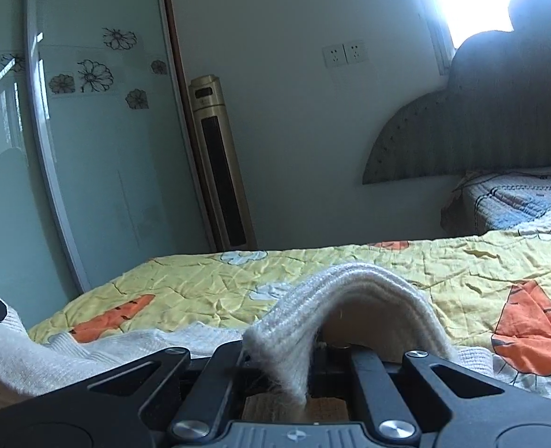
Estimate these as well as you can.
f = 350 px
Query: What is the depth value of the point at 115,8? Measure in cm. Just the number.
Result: 112.3
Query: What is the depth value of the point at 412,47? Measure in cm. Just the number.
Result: 117.4
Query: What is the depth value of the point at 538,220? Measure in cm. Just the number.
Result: 59.3
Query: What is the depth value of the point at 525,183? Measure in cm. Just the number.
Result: 87.0
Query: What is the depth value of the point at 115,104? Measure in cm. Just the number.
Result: 115.9
